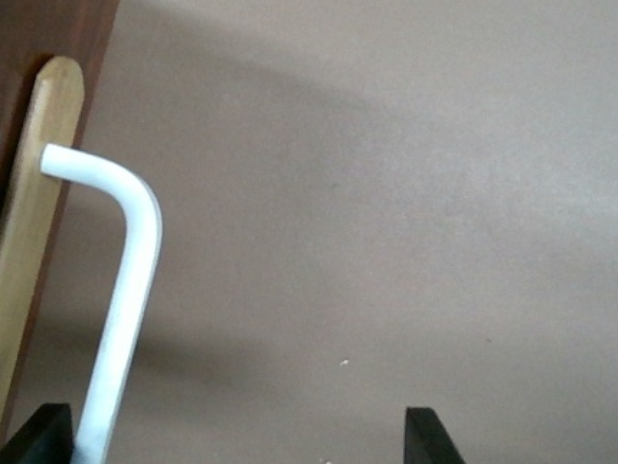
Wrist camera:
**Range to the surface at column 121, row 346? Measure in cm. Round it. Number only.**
13

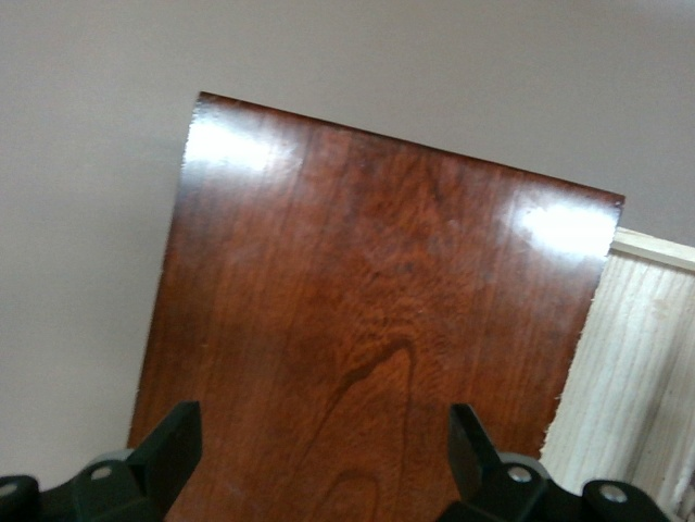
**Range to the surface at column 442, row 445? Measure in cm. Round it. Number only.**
26

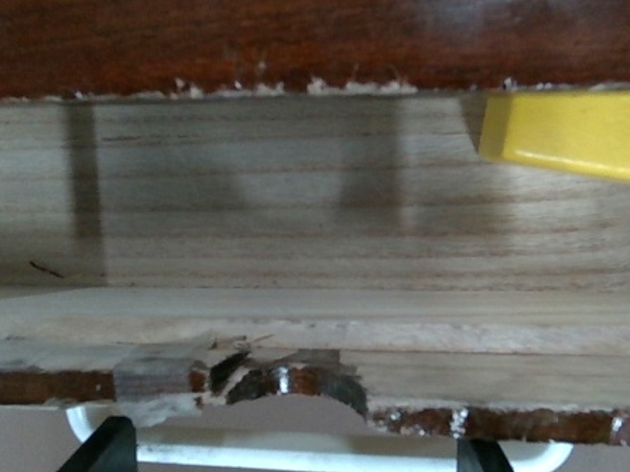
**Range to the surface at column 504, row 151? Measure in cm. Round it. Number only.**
16

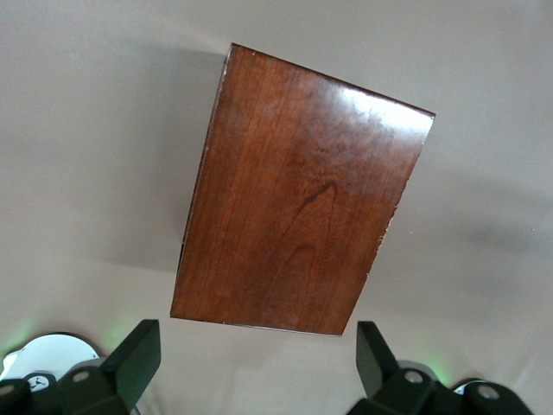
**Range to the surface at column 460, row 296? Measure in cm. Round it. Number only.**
81

